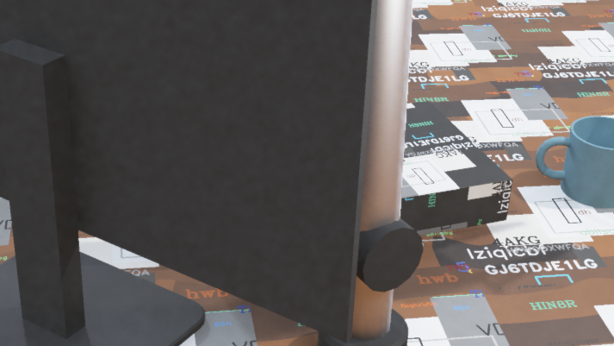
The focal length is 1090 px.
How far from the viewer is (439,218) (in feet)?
3.871

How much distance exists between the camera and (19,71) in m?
0.873

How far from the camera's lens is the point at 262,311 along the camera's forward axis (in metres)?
1.052

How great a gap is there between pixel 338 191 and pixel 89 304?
363 mm

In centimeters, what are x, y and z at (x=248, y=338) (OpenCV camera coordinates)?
(-5.5, 15.5, 101.5)

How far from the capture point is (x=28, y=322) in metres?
1.007

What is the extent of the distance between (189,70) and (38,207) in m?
0.216

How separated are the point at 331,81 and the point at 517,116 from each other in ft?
2.492

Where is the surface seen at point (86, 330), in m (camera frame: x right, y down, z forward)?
(-0.203, 0.145, 1.000)

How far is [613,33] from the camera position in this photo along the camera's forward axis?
1730mm

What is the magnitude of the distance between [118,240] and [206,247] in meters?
0.098

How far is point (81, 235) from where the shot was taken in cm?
115.7

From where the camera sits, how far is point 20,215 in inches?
37.40

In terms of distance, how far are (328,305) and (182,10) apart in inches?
9.70

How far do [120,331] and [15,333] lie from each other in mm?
94

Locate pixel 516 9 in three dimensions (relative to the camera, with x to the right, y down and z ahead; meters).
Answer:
(0.348, -0.271, 1.803)

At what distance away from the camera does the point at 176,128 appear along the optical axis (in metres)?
0.841

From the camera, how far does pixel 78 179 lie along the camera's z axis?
929mm
